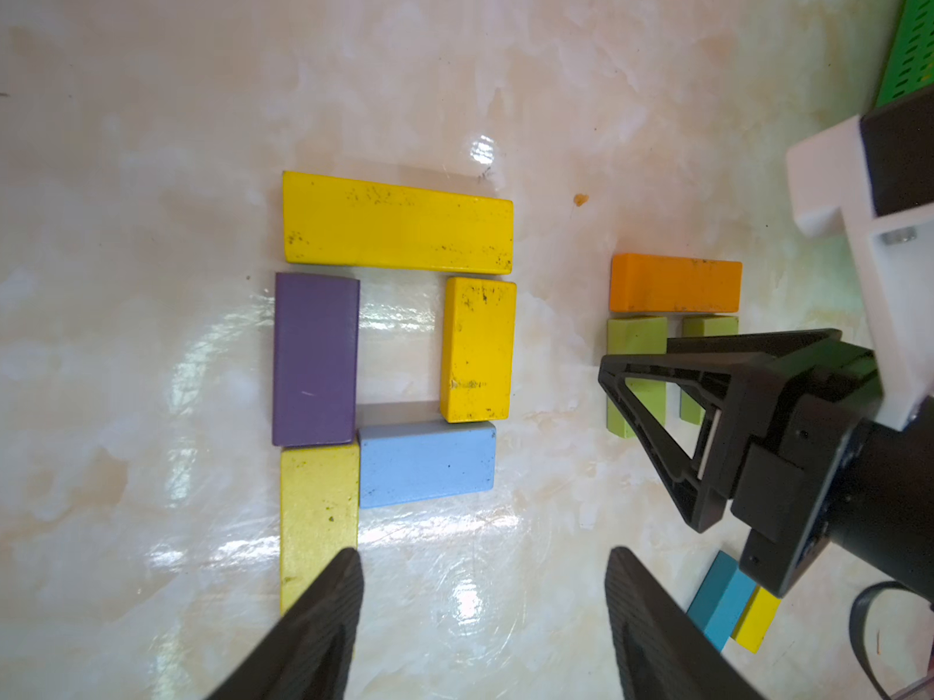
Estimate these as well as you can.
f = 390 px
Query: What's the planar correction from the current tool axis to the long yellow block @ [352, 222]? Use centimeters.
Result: Left 5.1 cm and up 6.0 cm
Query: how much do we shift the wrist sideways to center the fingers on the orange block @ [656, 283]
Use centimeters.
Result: Right 8.9 cm
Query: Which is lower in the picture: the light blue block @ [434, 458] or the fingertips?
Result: The fingertips
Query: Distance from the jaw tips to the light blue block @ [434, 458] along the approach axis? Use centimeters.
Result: 6.8 cm
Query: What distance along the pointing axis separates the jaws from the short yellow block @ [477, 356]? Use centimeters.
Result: 8.9 cm
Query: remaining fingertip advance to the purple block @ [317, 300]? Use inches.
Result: 2.9 in
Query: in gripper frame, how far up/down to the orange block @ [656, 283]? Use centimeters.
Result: Up 2.1 cm
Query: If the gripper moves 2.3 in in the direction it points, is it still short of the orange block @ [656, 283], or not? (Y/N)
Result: Y
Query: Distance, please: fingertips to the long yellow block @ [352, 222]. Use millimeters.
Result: 118 mm
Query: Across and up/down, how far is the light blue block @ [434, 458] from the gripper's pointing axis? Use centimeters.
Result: Left 2.4 cm and down 3.0 cm
